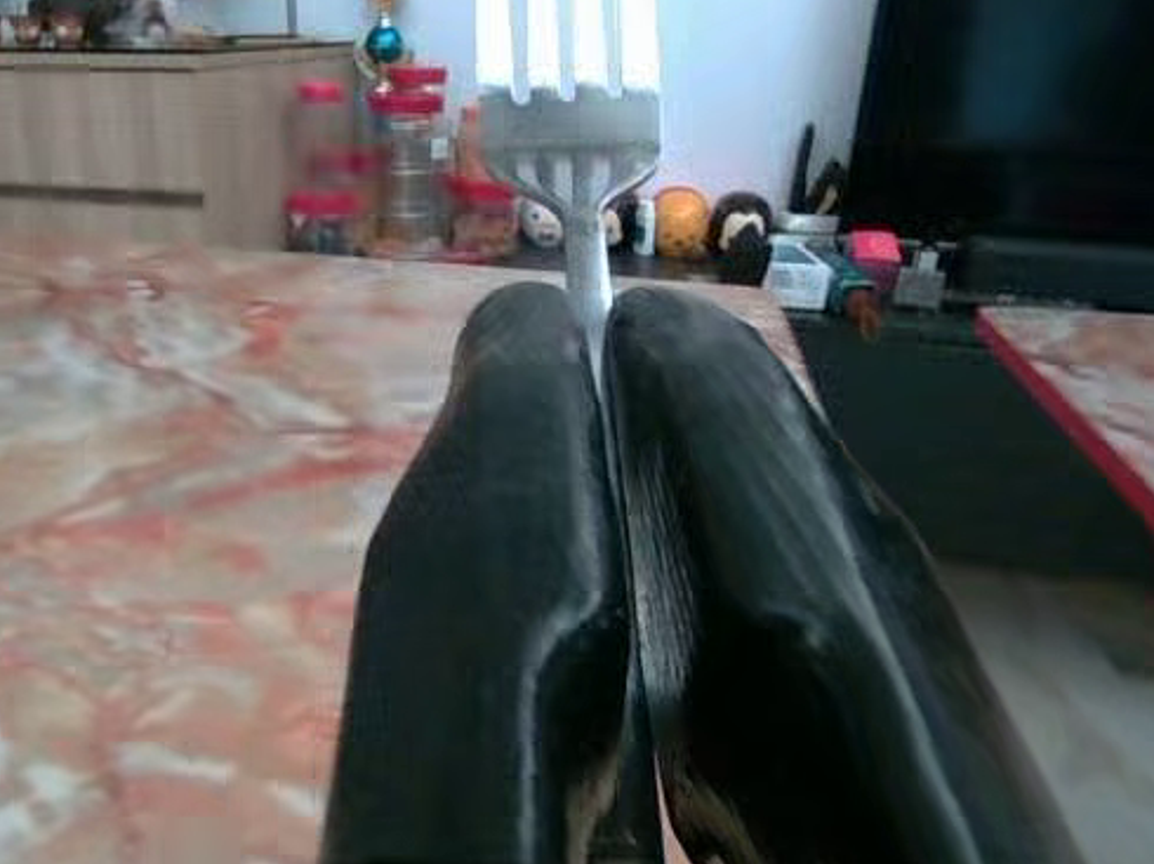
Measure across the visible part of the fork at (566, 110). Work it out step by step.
Real span: about 2.1 cm
Opposite edges: (484, 113), (658, 107)
Span in pixels = sqrt((658 - 484)^2 + (113 - 107)^2) = 174 px
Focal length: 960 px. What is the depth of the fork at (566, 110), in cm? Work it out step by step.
Depth = focal length * real span / span in pixels = 960 * 2.1 / 174 = 11.6 cm
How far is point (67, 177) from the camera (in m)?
1.187
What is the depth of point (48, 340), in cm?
63.0
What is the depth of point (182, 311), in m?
0.695
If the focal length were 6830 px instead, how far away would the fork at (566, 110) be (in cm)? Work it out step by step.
Depth = focal length * real span / span in pixels = 6830 * 2.1 / 174 = 82.4 cm
